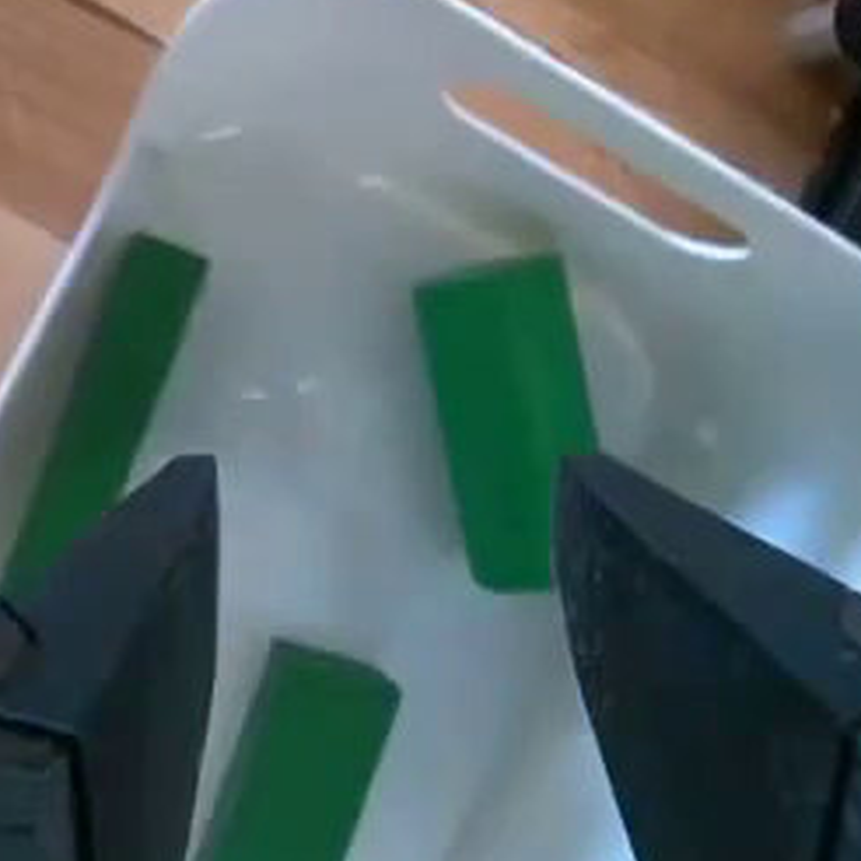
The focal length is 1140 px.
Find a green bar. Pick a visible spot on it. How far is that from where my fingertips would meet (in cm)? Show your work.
Where the fingertips would meet: at (402, 501), depth ~ 10.9 cm
Green bar: at (320, 719), depth ~ 22.1 cm
Forward = object depth - fingertip depth = 22.1 - 10.9 = 11.2 cm
Right of the fingertips ~ -0.5 cm
Down from the fingertips ~ 6.2 cm
Distance = sqrt(forward**2 + right**2 + down**2) = sqrt(11.2**2 + (-0.5)**2 + 6.2**2) = 12.8 cm
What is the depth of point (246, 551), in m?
0.23
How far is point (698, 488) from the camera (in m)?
0.23
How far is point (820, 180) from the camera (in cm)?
25.7
